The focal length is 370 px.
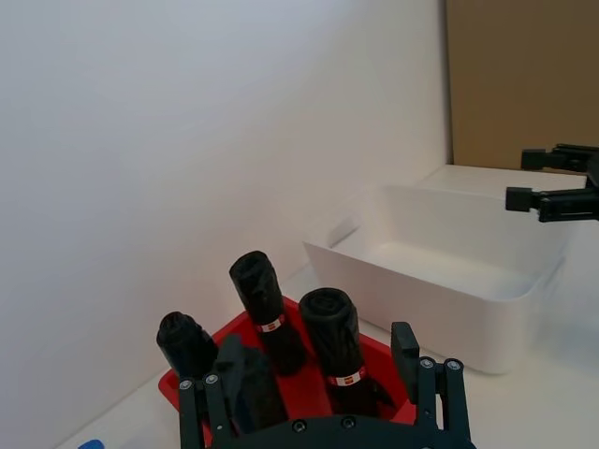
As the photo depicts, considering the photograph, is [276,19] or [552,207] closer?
[552,207]

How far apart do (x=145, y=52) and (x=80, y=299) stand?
0.297 meters

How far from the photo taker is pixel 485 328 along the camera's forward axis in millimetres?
348

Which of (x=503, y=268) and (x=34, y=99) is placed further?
(x=503, y=268)

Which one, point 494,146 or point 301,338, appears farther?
point 494,146

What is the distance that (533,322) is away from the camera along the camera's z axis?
1.227 feet

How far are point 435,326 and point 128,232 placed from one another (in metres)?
0.373

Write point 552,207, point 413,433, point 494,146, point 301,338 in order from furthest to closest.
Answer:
point 494,146 > point 301,338 > point 552,207 > point 413,433

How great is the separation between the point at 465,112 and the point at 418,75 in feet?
0.484

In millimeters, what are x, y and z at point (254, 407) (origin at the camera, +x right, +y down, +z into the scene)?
(-34, 135, 263)

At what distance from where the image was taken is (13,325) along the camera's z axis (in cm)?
38.6

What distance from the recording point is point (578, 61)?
649 mm

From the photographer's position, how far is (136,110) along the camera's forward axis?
43.0cm

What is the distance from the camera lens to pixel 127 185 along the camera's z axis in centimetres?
43.8

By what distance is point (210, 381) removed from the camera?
0.158 metres

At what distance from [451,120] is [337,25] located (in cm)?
44.7

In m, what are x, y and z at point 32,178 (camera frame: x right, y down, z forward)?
(-0.276, -0.042, 0.374)

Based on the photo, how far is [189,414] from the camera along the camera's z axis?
14.9cm

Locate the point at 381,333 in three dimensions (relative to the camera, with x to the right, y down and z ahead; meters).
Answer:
(0.104, 0.148, 0.477)

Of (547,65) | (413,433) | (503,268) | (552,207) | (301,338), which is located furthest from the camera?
(547,65)

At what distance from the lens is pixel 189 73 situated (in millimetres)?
463

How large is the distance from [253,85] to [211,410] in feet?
1.527

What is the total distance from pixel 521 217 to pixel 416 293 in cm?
19.3
